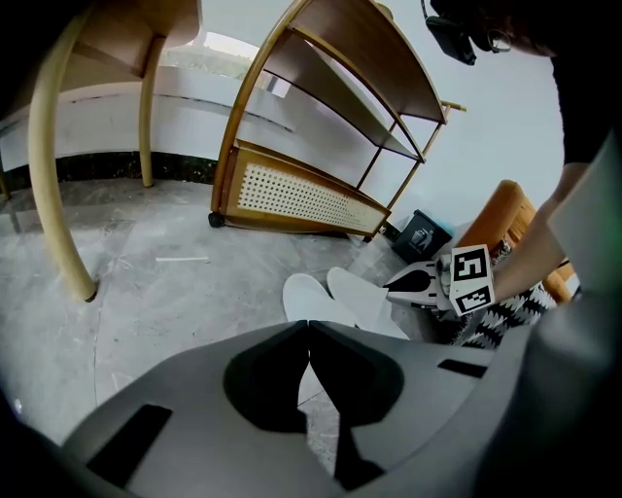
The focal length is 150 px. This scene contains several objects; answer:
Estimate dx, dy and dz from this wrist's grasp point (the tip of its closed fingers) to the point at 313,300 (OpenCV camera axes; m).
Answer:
(-0.001, 0.049, 0.174)

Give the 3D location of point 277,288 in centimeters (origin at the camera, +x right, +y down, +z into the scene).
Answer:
(-6.4, 7.8, 28.1)

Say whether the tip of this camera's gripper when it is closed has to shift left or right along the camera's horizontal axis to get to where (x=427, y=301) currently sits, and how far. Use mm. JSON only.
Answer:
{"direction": "right", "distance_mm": 191}

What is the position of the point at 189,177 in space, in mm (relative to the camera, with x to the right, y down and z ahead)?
(-450, -267, 425)

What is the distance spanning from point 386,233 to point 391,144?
70.7cm

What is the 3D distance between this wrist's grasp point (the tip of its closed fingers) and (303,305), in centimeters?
16.4

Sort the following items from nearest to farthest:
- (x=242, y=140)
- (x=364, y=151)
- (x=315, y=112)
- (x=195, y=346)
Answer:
1. (x=195, y=346)
2. (x=242, y=140)
3. (x=315, y=112)
4. (x=364, y=151)

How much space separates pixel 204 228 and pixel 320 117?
61.5 cm

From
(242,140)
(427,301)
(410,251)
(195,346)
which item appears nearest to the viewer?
(195,346)

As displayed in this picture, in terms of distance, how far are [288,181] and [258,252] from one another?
182 millimetres

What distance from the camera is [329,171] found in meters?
0.710

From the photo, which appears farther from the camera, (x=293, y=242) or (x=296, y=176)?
(x=293, y=242)

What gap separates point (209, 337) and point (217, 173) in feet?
0.992

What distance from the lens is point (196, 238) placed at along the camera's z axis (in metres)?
0.276

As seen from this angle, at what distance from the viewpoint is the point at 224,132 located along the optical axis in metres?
0.387

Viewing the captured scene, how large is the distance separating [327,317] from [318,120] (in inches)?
28.20

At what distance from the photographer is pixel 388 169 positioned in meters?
0.881

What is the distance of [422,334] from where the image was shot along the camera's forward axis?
0.355 metres

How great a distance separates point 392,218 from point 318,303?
3.452 ft

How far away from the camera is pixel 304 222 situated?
436 mm

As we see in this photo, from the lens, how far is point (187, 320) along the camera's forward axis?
0.160m

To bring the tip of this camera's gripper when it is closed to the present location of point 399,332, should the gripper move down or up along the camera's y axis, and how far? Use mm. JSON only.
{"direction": "down", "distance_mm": 167}

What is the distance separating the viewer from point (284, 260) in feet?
1.160

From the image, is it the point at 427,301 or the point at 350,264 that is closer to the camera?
the point at 427,301

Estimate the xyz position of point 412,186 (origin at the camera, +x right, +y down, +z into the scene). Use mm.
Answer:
(765, -468, 915)

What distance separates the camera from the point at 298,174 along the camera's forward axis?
12.84 inches

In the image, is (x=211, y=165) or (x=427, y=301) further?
(x=211, y=165)
